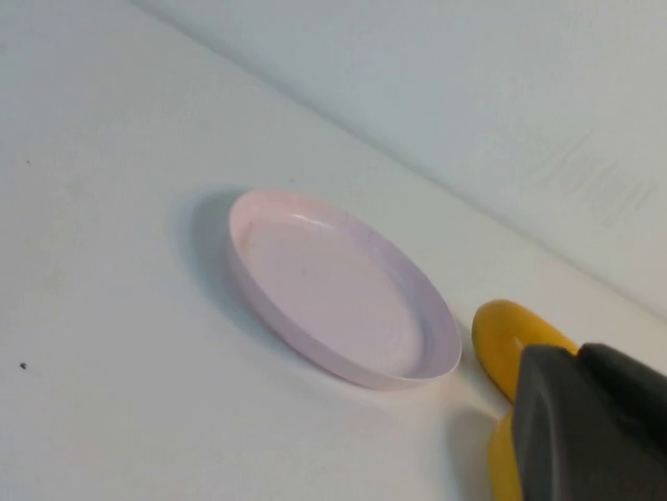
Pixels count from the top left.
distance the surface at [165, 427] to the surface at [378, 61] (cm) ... 54.9
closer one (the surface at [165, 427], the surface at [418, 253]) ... surface at [165, 427]
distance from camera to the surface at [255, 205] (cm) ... 46.1
